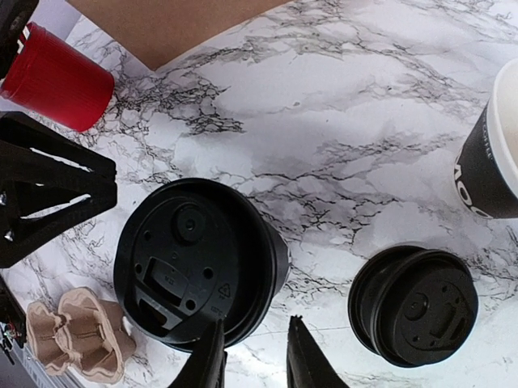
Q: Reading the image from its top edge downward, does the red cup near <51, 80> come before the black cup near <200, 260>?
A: yes
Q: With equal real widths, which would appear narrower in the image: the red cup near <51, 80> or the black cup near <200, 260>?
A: the red cup
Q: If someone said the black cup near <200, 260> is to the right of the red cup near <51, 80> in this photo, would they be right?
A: yes
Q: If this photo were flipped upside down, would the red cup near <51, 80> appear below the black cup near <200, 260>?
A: yes
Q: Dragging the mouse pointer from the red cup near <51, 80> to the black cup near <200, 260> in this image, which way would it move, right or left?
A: right
